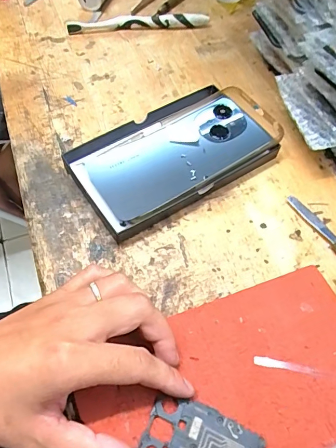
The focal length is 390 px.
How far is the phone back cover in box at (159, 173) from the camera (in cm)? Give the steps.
Edge pixels: (87, 201), (260, 106)
Physical size across the line of sight ≈ 18.1 cm
Size in pixels = √((260 − 87)² + (201 − 106)²) = 197 px
Distance from the camera = focal length × physical size / size in pixels = 390 × 18.1 / 197 = 35.8 cm
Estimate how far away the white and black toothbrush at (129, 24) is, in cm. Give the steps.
Edge pixels: (66, 27), (209, 19)
Physical size across the line of sight ≈ 17.7 cm
Size in pixels = √((209 − 66)² + (27 − 19)²) = 143 px
Distance from the camera = focal length × physical size / size in pixels = 390 × 17.7 / 143 = 48.3 cm
